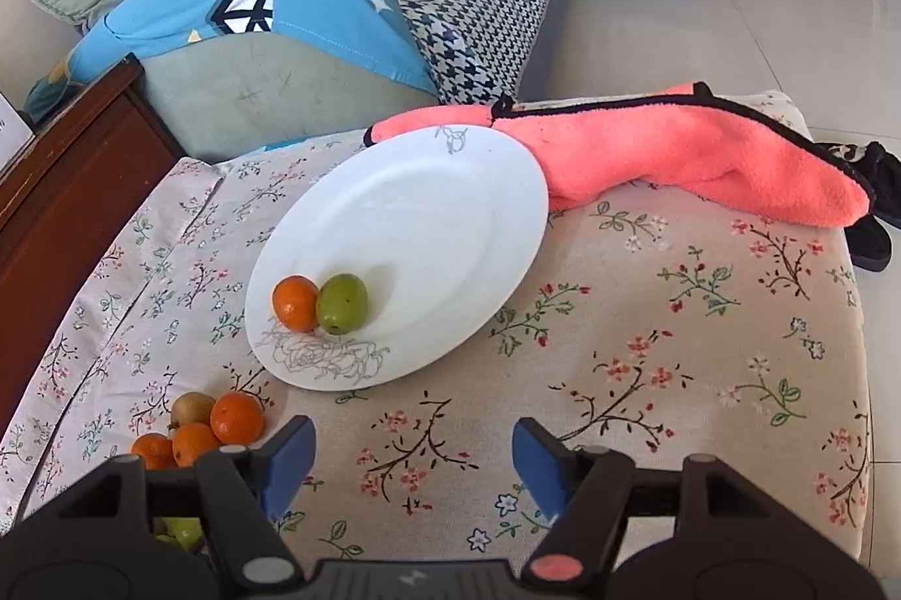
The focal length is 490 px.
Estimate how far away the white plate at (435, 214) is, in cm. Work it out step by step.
Real span ≈ 20.5 cm
Edges: (261, 363), (529, 152)
Span in pixels = sqrt((529 - 261)^2 + (363 - 152)^2) = 341 px
Distance = focal length * real span / span in pixels = 490 * 20.5 / 341 = 29.5 cm
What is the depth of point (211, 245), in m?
0.423
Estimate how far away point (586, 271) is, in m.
0.247
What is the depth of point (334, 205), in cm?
35.6
